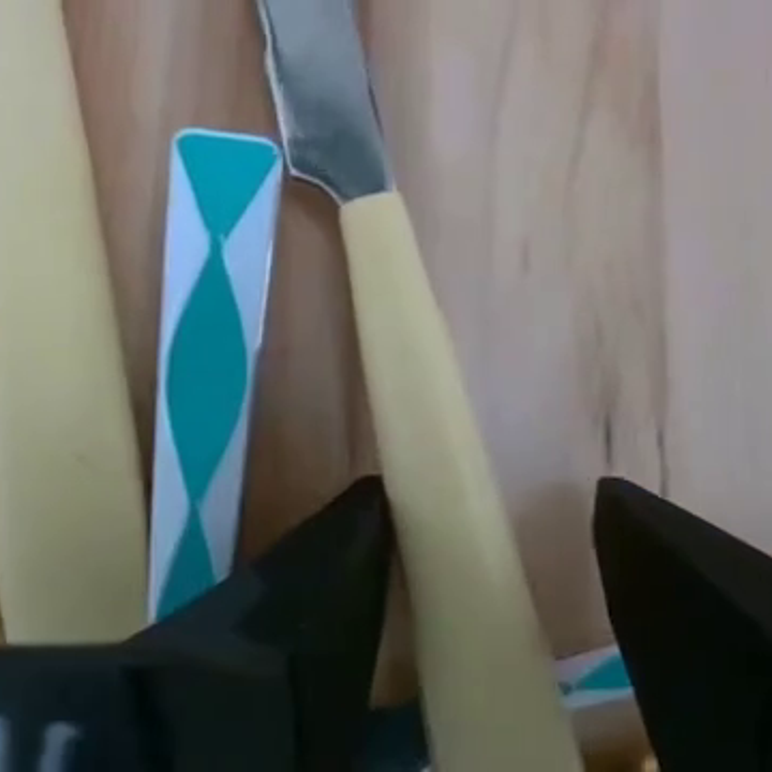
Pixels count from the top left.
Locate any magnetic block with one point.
I can't see the magnetic block here.
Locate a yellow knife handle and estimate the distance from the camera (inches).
(429, 472), 3.7 in
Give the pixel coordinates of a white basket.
There isn't a white basket in this view.
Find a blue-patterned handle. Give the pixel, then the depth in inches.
(206, 367), 3.7 in
